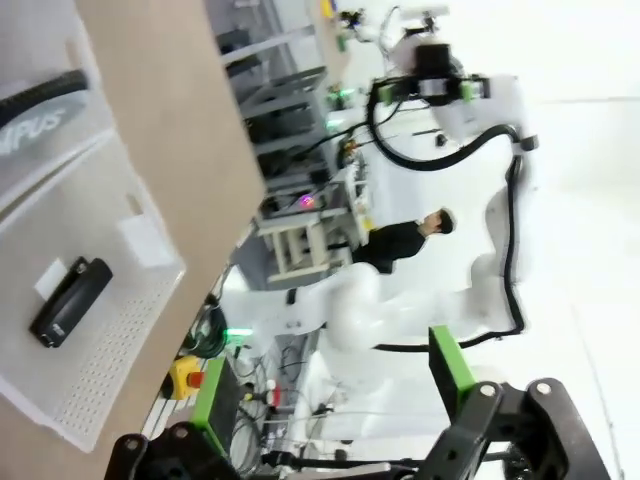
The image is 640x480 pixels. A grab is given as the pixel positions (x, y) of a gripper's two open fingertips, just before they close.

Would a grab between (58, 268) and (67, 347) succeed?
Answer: Yes

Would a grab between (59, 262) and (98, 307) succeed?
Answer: Yes

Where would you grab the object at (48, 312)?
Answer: [[46, 276], [89, 322]]

